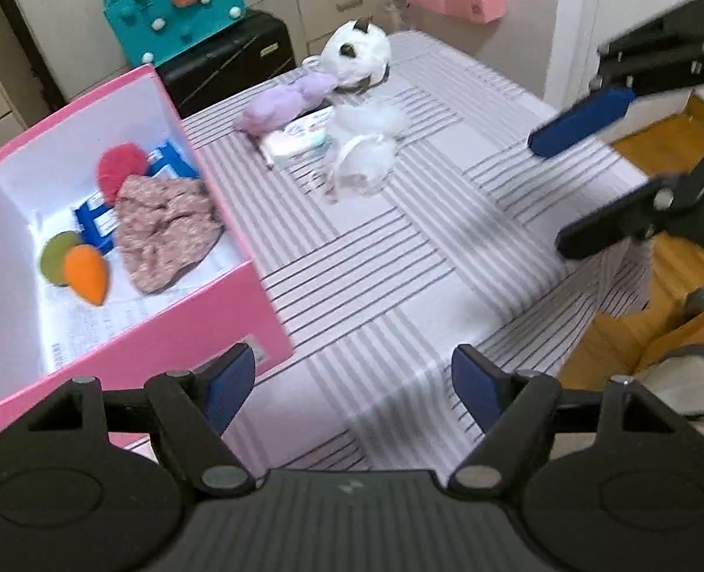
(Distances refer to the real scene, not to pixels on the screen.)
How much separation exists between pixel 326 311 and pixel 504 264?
13.6 centimetres

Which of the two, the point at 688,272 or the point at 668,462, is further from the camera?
the point at 688,272

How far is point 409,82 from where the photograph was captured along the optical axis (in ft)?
1.48

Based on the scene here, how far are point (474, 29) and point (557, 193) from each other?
0.90m

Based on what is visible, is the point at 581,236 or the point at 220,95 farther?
the point at 220,95

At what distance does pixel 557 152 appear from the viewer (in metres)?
0.19

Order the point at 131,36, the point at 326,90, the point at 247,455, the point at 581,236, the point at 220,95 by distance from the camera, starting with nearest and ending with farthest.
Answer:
the point at 581,236 → the point at 247,455 → the point at 326,90 → the point at 131,36 → the point at 220,95

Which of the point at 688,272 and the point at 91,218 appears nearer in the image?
the point at 91,218

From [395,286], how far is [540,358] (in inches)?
5.21

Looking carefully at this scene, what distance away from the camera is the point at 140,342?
0.19m

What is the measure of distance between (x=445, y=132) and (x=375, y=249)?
156 mm

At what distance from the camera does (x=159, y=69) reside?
80.4 cm

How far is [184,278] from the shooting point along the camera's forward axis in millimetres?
326

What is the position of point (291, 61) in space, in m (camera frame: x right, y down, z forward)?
(-0.149, -0.551, 0.958)

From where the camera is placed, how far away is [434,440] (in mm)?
275

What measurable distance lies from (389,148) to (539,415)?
1.003ft

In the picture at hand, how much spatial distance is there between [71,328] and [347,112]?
0.980 ft

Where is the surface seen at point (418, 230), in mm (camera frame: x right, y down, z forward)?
(53, -43, 336)

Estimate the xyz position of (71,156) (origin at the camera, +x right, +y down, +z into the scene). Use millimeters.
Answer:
(-281, -123, 352)

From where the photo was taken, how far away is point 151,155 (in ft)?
1.28

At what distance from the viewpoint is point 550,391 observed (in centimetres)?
9.1

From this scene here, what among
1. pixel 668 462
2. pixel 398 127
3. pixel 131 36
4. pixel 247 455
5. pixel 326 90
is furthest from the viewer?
pixel 131 36

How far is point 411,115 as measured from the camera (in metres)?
0.42
